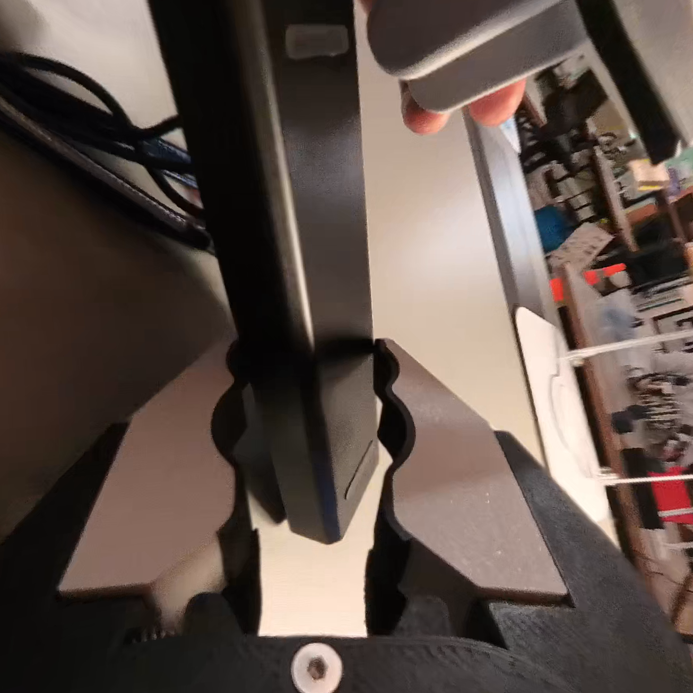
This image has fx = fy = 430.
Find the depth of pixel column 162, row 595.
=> Around 2.3 in.
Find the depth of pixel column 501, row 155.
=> Around 24.1 in.
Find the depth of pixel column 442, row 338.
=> Around 12.5 in.
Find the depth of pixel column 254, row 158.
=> Around 3.2 in.
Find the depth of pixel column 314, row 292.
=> Around 4.0 in.
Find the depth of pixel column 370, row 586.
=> Around 7.3 in.
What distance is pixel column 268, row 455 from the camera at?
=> Around 6.6 in.
